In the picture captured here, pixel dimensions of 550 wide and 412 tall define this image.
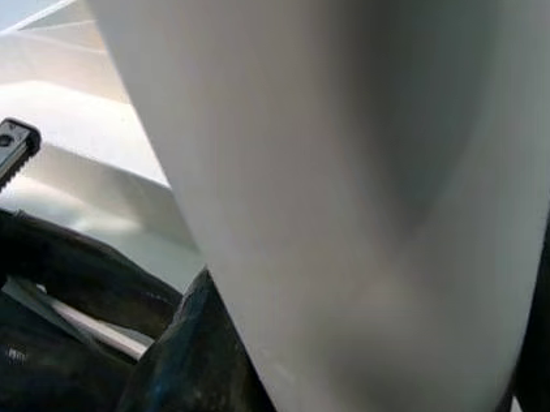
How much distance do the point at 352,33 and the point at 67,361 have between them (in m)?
0.120

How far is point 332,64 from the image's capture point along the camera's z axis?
1.68 inches

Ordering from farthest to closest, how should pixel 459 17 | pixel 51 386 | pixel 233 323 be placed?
pixel 51 386, pixel 233 323, pixel 459 17

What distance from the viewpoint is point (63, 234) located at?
16.5 centimetres

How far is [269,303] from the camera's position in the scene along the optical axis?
0.055m

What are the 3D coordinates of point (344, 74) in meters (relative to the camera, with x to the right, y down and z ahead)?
(0.006, -0.011, 0.043)

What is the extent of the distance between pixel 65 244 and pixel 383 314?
0.435 ft

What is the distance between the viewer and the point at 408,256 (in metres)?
0.049

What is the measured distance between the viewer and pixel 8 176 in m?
0.164

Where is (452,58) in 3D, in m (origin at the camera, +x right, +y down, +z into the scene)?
(0.015, -0.012, 0.042)

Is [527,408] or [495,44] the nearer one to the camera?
[495,44]

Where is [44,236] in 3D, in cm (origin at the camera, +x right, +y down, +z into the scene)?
(-6.7, 0.9, 16.3)

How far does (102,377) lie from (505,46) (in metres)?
0.124

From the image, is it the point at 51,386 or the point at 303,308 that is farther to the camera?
the point at 51,386

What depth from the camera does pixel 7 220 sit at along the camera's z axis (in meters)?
0.163

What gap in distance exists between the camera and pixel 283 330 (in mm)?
56

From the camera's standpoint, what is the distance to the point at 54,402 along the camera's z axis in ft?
0.435

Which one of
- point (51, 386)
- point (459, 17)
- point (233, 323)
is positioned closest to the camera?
point (459, 17)

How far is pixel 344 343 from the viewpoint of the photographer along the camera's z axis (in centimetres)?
5.4

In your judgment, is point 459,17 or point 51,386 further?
point 51,386

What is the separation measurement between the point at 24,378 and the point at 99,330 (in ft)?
0.111
